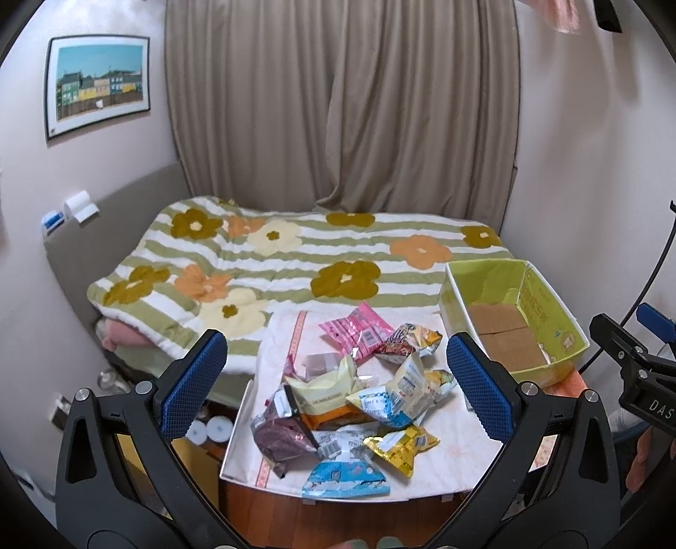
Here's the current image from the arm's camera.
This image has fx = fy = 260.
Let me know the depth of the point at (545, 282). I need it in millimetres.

467 mm

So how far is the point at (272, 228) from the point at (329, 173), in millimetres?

467 mm

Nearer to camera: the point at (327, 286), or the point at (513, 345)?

the point at (513, 345)

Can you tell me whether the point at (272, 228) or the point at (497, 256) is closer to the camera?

the point at (497, 256)

